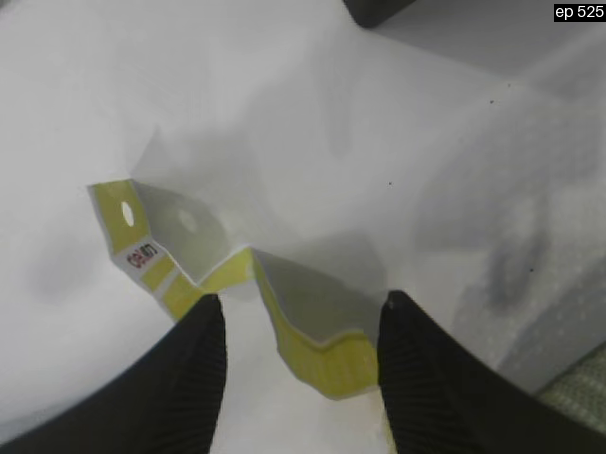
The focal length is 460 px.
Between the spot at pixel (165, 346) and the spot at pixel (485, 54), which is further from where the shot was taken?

spot at pixel (485, 54)

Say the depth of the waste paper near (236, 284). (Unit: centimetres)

17

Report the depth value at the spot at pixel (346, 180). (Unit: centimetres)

17

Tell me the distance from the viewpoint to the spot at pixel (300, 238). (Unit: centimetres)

17

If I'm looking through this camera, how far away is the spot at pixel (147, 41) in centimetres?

15

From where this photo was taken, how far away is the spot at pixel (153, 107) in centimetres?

16

